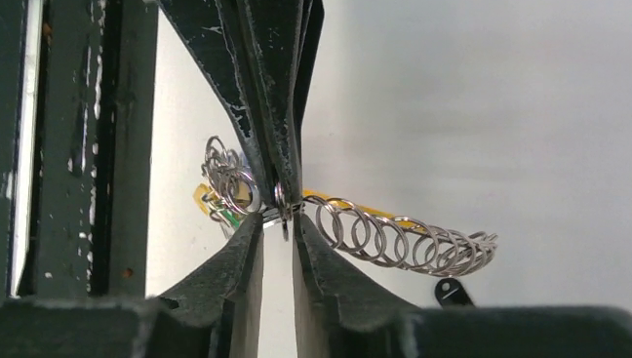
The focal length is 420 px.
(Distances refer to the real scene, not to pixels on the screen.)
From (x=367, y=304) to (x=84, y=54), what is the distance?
317 mm

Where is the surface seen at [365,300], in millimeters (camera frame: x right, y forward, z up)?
(9, 76, -22)

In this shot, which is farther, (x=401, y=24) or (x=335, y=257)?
(x=401, y=24)

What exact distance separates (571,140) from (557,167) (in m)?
0.02

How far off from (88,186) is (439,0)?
0.30 m

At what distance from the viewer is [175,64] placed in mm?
310

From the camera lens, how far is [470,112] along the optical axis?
32.8cm

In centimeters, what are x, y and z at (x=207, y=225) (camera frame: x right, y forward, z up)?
(-8.2, 30.9, -3.5)

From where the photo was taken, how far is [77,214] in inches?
11.75

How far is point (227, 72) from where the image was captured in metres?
0.12

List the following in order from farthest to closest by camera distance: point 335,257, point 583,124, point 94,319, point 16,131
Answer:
point 583,124
point 16,131
point 335,257
point 94,319

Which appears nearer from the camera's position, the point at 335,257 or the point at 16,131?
the point at 335,257

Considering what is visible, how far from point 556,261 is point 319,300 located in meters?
0.31

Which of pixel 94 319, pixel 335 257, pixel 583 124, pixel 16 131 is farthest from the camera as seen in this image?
pixel 583 124

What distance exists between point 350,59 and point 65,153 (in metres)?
0.23

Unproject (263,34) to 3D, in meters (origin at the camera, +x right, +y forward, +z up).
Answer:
(-0.014, 0.112, 0.039)

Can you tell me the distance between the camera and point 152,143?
12.11 inches

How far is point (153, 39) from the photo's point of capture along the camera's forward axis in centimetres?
31.5

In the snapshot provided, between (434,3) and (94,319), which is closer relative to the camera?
(94,319)

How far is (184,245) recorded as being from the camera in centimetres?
30.6

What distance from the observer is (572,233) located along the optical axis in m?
0.33

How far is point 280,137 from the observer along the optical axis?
5.14 inches

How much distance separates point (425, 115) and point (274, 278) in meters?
0.17
